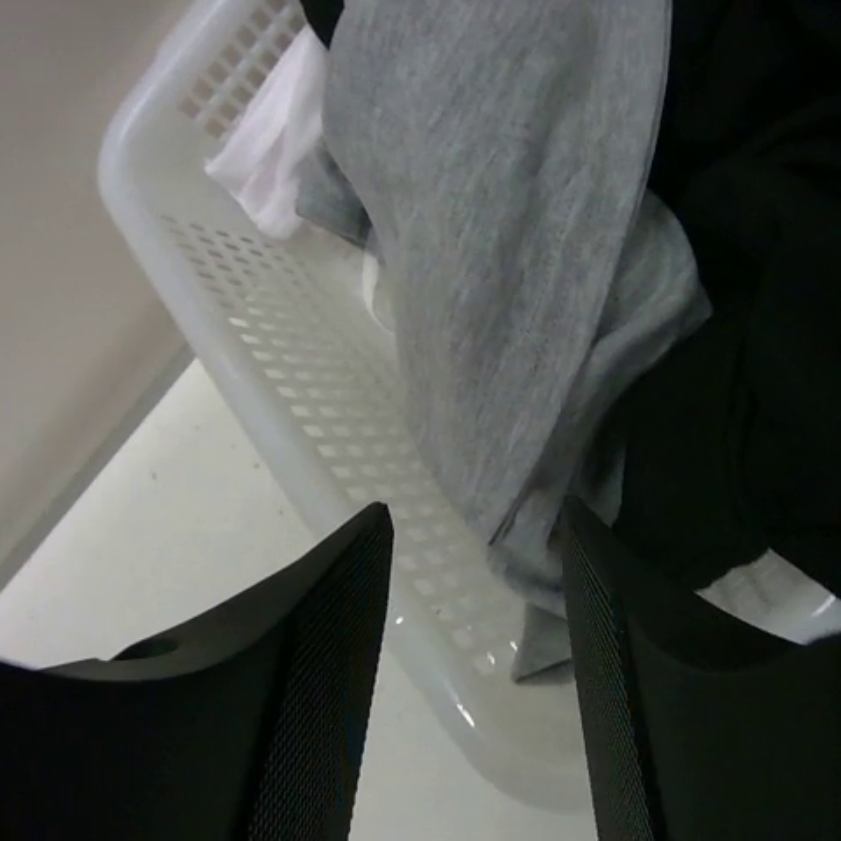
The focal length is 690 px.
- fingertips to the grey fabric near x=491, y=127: 104 millimeters.
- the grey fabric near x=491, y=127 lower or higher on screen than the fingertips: Higher.
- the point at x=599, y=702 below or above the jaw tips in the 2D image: Below.
